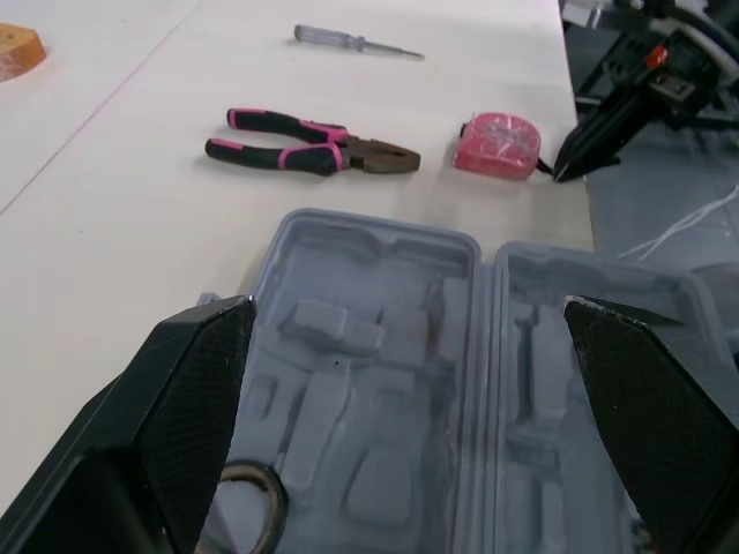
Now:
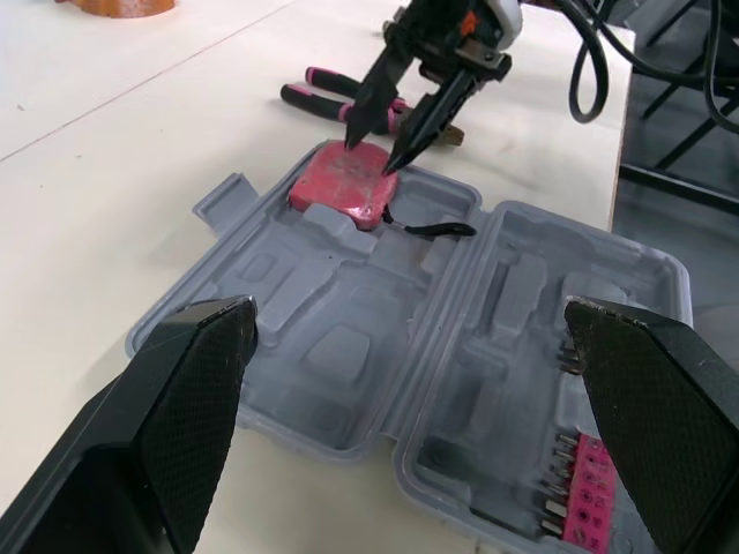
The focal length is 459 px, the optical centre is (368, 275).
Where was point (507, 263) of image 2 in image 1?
[525, 320]
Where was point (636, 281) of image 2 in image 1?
[654, 303]
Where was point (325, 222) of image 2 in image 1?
[320, 323]
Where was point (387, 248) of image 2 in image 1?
[393, 333]
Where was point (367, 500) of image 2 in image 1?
out of view
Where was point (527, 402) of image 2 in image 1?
[591, 492]
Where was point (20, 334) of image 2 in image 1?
out of view
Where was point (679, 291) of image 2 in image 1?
[700, 308]
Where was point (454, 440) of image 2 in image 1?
out of view
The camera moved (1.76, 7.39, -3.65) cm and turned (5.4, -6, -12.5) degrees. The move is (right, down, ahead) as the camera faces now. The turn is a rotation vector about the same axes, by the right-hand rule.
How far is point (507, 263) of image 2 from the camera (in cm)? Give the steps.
Same point in image 1: (525, 320)
Lens distortion: small
Corrected for the turn = (525, 320) rotated by (-5.4, 6, 12.5) degrees = (564, 407)
Disparity in y = 407 − 263 = 144 px
Pixels from centre = 407 − 275 = 132 px
Depth = (focal length × move down − pixels from centre × move ahead) / disparity = (459 × 7.39 − 132 × (-3.65)) / 144 = (3392.01 − (-481.8)) / 144 = 3873.81 / 144 = 26.9 cm
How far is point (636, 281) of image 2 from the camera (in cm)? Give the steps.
Same point in image 1: (654, 303)
Lens distortion: small
Corrected for the turn = (654, 303) rotated by (-5.4, 6, 12.5) degrees = (712, 423)
Disparity in y = 423 − 281 = 142 px
Pixels from centre = 423 − 275 = 148 px
Depth = (focal length × move down − pixels from centre × move ahead) / disparity = (459 × 7.39 − 148 × (-3.65)) / 142 = (3392.01 − (-540.2)) / 142 = 3932.21 / 142 = 27.7 cm
